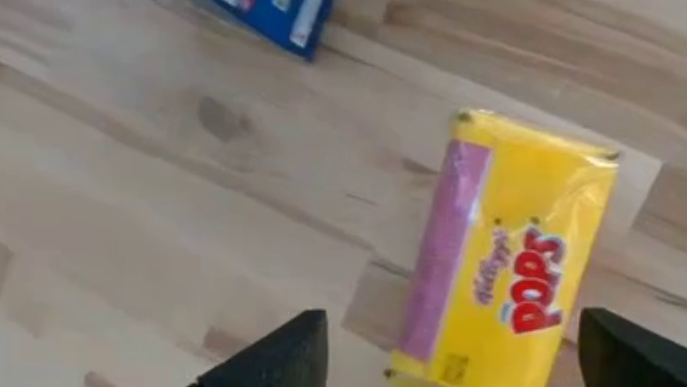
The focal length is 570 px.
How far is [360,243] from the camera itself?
275mm

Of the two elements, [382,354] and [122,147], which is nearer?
[382,354]

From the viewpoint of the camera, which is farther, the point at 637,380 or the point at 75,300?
the point at 75,300

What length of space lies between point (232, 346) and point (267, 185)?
85 millimetres

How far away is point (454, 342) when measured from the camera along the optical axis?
0.133 meters

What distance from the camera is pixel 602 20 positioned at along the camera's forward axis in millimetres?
242

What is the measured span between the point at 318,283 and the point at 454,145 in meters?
0.158

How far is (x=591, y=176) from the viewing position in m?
0.128

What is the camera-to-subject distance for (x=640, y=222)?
0.762 feet

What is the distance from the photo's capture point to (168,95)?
1.030ft

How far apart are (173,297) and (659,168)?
9.76 inches

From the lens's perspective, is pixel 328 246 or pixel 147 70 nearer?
pixel 328 246

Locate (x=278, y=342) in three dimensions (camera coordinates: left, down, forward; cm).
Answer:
(1.0, 2.4, 8.9)

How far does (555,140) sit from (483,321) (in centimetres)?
4.7

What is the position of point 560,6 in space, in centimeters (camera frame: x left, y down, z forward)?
(-9.7, -8.3, 24.8)

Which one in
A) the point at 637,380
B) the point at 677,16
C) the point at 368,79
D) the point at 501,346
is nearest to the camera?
the point at 637,380

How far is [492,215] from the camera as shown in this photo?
132 mm

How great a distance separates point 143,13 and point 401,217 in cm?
17.8

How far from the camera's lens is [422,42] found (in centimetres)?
26.9

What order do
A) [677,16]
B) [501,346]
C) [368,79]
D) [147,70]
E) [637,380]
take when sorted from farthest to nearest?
[147,70] > [368,79] > [677,16] > [501,346] > [637,380]

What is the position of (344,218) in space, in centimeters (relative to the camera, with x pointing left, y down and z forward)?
(-0.1, 1.3, 27.8)

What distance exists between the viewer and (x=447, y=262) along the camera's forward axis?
13.6cm
